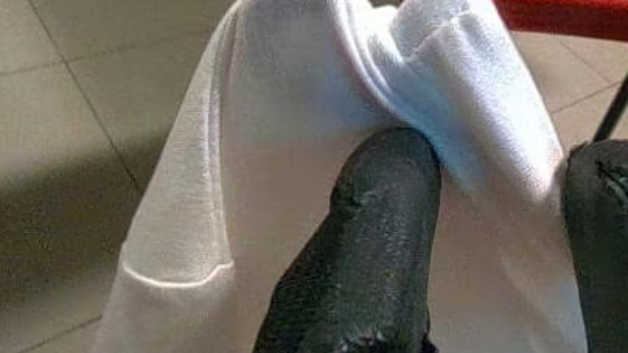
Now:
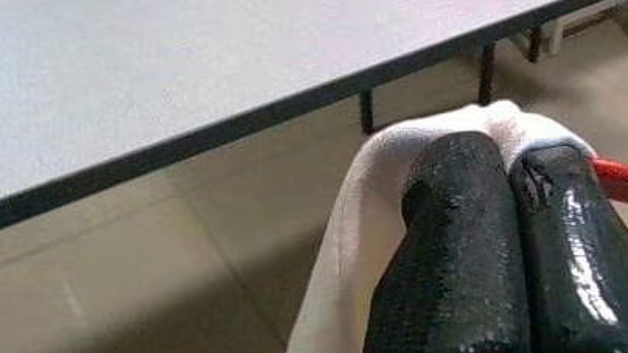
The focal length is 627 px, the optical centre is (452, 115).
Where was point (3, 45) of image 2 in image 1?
out of view
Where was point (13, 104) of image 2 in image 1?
out of view
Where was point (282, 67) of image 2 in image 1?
out of view
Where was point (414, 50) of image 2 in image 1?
out of view
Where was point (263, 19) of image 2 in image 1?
out of view
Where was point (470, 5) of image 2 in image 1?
out of view
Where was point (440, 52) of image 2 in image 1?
out of view
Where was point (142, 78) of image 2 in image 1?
out of view
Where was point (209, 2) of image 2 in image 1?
out of view
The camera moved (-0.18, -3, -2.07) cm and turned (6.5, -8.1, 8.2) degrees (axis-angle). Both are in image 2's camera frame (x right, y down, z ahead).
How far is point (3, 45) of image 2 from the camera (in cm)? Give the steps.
In image 1: out of view, so can't triangulate
Depth by eye ≈ 39.3 cm
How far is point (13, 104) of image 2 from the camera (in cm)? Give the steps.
In image 1: out of view, so can't triangulate
Depth by eye ≈ 34.1 cm
